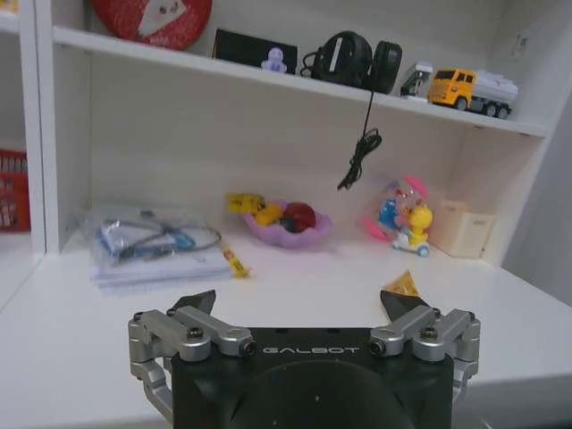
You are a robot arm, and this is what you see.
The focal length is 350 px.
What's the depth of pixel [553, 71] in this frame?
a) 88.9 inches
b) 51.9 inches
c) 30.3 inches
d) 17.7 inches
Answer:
c)
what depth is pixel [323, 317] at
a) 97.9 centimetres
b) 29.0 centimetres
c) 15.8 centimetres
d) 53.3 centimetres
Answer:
d)
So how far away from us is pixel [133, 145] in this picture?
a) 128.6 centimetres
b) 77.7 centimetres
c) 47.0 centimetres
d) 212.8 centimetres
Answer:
b)
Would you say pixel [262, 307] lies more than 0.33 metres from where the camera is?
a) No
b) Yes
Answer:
b)
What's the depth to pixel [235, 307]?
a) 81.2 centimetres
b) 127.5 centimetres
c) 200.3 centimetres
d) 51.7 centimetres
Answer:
d)
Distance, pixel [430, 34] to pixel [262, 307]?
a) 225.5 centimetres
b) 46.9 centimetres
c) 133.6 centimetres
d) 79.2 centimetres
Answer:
d)
